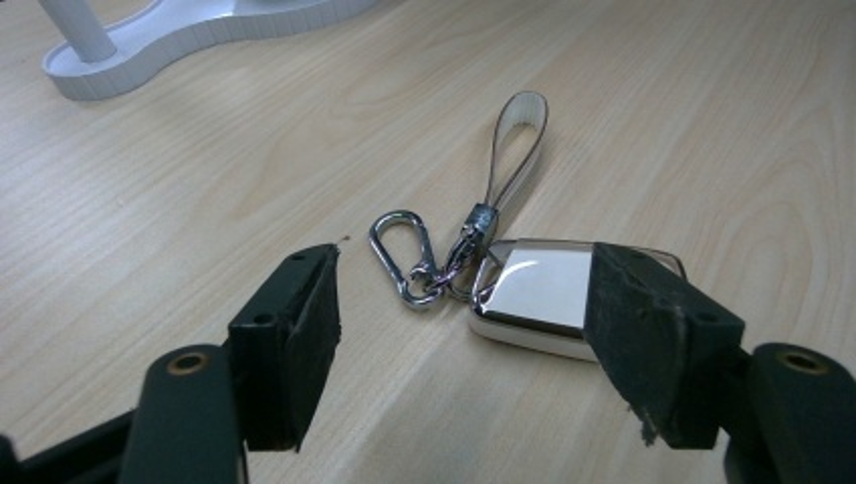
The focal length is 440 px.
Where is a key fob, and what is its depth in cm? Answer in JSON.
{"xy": [529, 289], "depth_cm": 14.2}
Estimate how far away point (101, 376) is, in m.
0.14
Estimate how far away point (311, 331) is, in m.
0.08
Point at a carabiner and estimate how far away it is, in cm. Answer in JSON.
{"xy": [426, 275], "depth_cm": 15.7}
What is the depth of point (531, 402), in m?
0.13
